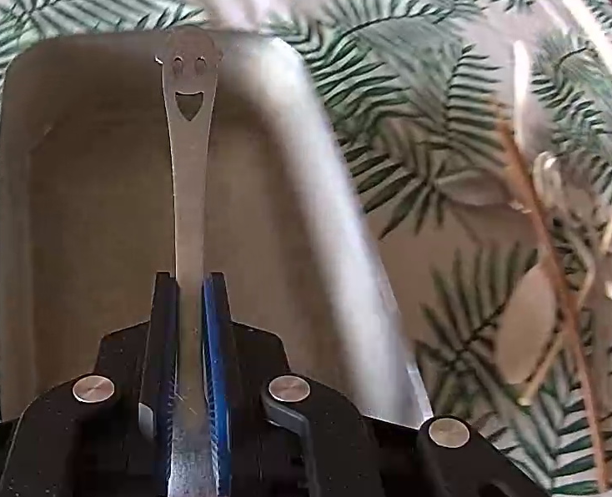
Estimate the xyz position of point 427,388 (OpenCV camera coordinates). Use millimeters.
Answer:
(55, 62, 217)

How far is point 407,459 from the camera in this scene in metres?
0.080

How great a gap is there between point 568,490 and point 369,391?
5.38 inches

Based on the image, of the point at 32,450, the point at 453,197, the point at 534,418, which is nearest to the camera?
the point at 32,450

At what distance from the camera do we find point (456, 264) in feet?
0.828

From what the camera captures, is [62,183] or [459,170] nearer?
[62,183]

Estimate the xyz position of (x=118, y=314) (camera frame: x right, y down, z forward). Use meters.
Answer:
(-0.071, 0.027, 0.189)

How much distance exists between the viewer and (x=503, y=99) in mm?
332

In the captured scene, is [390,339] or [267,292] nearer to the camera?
[390,339]

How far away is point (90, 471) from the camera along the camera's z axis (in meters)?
0.070

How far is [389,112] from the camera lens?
0.942 ft

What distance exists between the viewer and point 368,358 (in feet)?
0.596

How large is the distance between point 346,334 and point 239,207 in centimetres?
7.4

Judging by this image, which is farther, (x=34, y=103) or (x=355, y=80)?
(x=355, y=80)

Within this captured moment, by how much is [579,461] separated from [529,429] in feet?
0.140

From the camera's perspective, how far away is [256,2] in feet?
0.988

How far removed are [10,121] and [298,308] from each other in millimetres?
135

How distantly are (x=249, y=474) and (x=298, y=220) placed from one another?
163 millimetres

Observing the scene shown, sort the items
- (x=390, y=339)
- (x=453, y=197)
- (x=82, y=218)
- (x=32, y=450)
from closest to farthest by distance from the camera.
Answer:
(x=32, y=450) → (x=390, y=339) → (x=82, y=218) → (x=453, y=197)

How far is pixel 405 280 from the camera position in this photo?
0.238 meters

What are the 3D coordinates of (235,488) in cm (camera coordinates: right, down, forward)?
(-0.9, 3.7, 7.3)

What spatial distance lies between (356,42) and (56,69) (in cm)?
19.5

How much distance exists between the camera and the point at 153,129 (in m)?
0.226
